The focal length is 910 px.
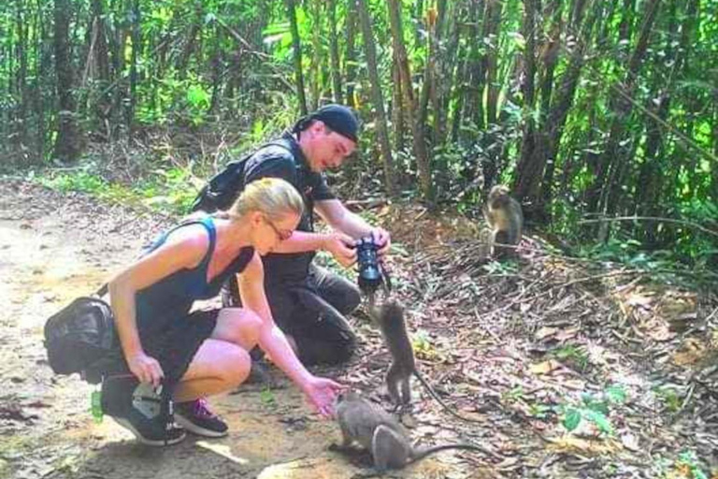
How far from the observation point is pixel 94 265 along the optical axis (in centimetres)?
722

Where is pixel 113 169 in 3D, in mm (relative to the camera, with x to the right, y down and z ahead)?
(-3192, -906, 11773)

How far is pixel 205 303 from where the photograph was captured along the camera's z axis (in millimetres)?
6102

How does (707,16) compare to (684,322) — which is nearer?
(684,322)

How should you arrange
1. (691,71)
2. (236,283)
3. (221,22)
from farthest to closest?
1. (221,22)
2. (691,71)
3. (236,283)

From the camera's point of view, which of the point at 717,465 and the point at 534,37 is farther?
the point at 534,37

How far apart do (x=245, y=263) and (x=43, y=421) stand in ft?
4.22

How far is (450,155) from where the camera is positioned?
7.44 metres

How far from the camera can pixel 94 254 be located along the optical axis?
759cm

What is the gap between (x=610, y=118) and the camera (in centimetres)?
693

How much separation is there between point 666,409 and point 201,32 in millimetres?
10849

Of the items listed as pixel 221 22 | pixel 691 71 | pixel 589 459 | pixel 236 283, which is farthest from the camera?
pixel 221 22

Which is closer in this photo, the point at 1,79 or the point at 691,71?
the point at 691,71

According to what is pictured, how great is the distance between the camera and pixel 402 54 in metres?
7.27

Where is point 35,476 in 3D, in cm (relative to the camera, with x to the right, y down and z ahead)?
(-131, 96, 366)

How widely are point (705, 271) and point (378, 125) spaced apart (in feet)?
9.81

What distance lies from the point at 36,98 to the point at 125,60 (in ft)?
5.11

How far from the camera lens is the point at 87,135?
43.8 feet

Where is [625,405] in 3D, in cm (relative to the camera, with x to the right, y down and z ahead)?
(134, 83, 455)

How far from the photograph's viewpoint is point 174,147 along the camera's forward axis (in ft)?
40.2

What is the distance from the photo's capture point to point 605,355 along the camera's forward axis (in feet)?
16.9

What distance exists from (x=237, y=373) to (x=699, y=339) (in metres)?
2.78

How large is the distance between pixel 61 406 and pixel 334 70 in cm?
490
